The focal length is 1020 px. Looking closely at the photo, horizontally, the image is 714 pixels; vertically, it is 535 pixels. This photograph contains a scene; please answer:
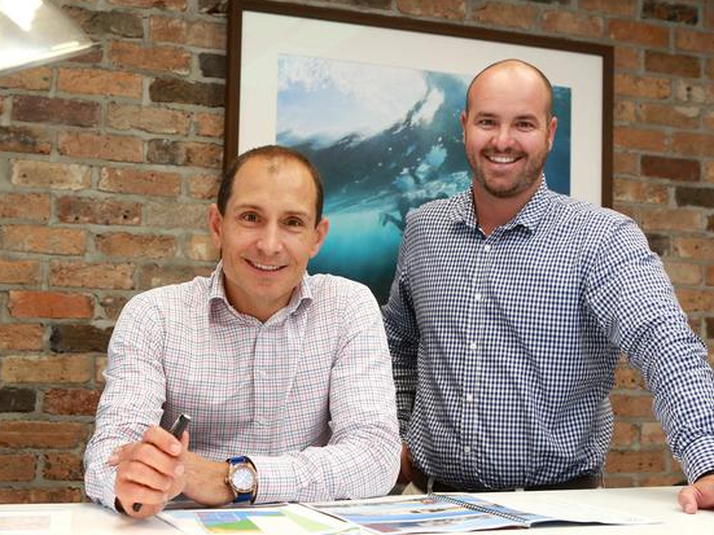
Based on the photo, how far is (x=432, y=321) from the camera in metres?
2.22

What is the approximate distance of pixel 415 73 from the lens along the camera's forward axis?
116 inches

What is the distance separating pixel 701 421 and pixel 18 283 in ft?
5.59

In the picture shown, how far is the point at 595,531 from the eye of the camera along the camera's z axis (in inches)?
53.7

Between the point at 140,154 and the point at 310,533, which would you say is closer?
the point at 310,533

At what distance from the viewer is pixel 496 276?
2161mm

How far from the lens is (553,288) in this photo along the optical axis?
2115mm

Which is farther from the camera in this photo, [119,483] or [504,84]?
[504,84]

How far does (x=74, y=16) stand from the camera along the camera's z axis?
2.66 metres

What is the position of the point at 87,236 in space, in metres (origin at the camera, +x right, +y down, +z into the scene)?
(-0.70, -0.08, 2.65)

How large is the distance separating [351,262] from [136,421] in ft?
4.21

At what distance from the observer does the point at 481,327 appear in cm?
214

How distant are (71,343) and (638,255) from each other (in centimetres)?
144

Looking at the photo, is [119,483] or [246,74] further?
[246,74]

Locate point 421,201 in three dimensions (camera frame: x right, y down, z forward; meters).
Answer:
(0.19, -0.19, 2.91)

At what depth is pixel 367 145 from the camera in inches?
113

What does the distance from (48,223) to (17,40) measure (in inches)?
45.8

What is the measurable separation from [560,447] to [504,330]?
0.87 ft

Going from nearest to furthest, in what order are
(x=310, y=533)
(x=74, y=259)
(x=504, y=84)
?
(x=310, y=533)
(x=504, y=84)
(x=74, y=259)

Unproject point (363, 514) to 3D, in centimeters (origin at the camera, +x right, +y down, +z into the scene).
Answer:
(1, 35, 144)

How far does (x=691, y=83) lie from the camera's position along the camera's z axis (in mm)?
3261

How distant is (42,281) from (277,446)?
106cm

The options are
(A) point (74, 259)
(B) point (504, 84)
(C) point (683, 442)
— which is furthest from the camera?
(A) point (74, 259)
